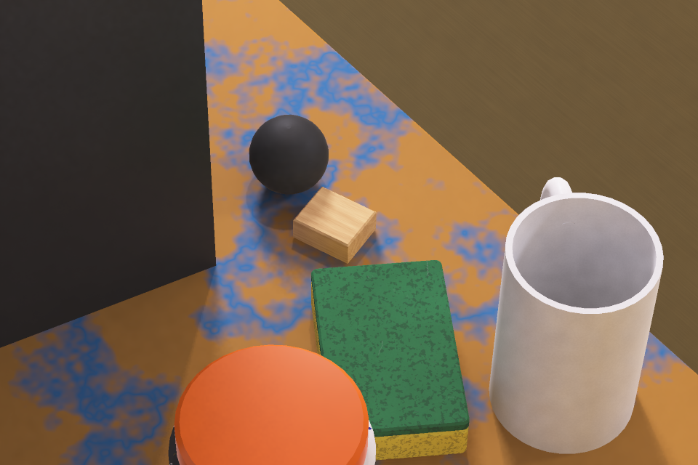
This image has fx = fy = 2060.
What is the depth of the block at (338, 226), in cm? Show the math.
Real size: about 3.5 cm
Edges: (302, 209), (366, 240)
Size in the image = sqrt((366 - 302)^2 + (240 - 209)^2) = 71 px
Distance from the camera = focal length * real size / size in the image = 2060 * 3.5 / 71 = 101.5 cm
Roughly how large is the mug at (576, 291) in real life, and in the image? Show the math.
Real size: about 12.2 cm
Edges: (543, 450), (596, 195)
Size in the image = sqrt((596 - 543)^2 + (450 - 195)^2) = 260 px
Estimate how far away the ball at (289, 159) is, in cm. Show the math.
Real size: about 3.9 cm
Edges: (289, 115), (289, 194)
Size in the image = 194 - 115 = 79 px
Distance from the camera = focal length * real size / size in the image = 2060 * 3.9 / 79 = 101.7 cm
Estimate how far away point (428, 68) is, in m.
1.548
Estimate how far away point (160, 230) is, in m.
0.966
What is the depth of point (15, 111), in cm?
86.4
